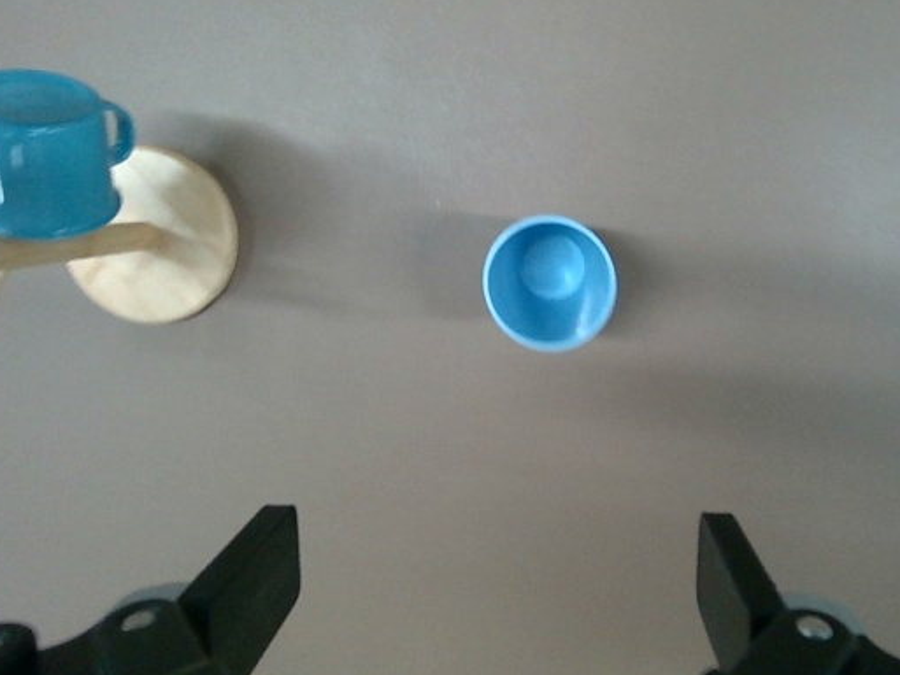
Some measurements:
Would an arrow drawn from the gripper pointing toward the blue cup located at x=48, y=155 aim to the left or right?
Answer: Left
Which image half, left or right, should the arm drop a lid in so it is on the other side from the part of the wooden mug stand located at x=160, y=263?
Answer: Right
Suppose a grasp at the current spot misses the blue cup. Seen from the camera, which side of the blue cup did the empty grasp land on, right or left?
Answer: Right
